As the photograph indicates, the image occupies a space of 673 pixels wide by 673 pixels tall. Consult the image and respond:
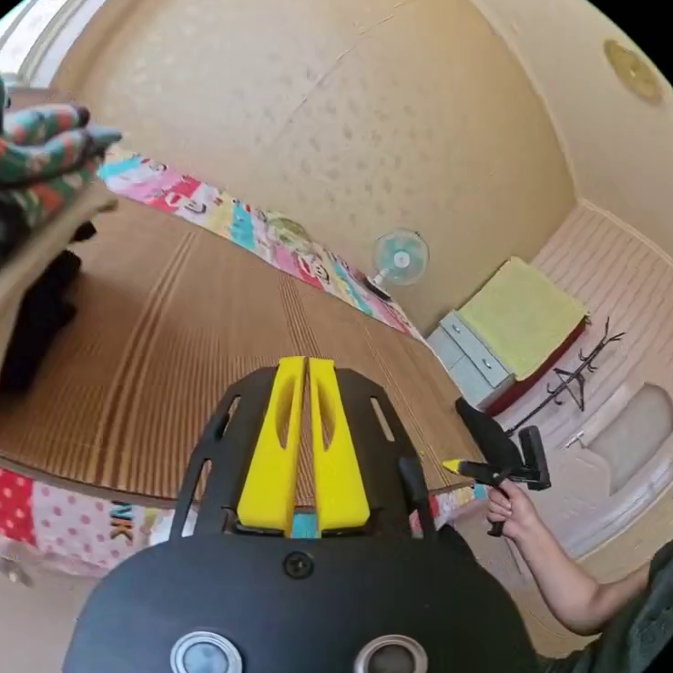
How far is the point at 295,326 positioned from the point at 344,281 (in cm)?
95.4

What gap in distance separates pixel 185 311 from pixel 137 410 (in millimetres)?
277

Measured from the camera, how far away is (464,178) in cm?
191.5

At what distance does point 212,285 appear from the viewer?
647 millimetres

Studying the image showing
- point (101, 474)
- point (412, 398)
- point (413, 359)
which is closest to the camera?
point (101, 474)

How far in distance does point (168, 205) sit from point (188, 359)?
0.89 meters

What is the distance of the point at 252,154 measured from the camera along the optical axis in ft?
4.81

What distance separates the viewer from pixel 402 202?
1.97 metres

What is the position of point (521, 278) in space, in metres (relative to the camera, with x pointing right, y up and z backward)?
(2.067, 0.690, -2.443)

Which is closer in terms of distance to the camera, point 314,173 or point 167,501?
point 167,501

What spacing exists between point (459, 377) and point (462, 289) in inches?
39.07

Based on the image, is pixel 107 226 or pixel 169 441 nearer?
pixel 169 441

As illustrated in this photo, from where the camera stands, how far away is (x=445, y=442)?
83.0 cm

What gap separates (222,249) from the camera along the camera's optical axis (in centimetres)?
86.2

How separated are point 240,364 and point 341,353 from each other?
15.69 inches

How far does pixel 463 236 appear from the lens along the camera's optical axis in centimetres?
230.1

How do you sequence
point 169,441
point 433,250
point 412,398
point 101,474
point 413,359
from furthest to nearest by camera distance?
point 433,250, point 413,359, point 412,398, point 169,441, point 101,474

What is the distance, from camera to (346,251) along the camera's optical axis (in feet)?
7.00

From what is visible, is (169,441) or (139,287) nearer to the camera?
(169,441)

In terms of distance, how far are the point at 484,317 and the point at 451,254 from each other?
81.5 centimetres

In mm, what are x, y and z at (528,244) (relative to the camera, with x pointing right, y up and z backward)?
(2321, 1151, -2531)

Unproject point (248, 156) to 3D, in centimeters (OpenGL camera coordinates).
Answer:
(-56.7, 125.7, -146.4)

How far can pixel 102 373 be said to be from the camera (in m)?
0.27
